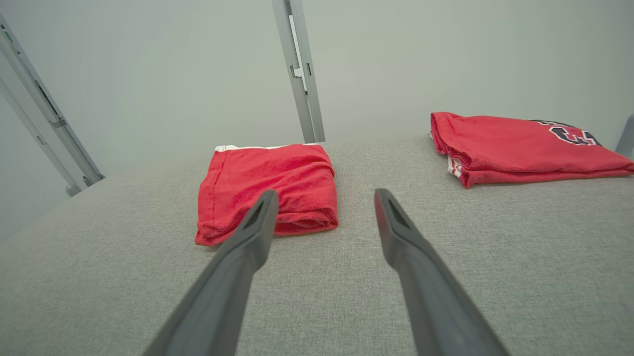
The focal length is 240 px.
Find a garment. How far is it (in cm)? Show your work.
Location: (234, 184)
Opposite edges: (198, 196), (335, 188)
Apparent span = sqrt((335 - 198)^2 + (196 - 188)^2) = 137 px
Physical span ≈ 16.4 cm
Depth = focal length * physical span / apparent span = 240 * 16.4 / 137 = 28.7 cm
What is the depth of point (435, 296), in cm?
6.2
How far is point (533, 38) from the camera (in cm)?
61.7
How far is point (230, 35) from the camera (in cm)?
73.5
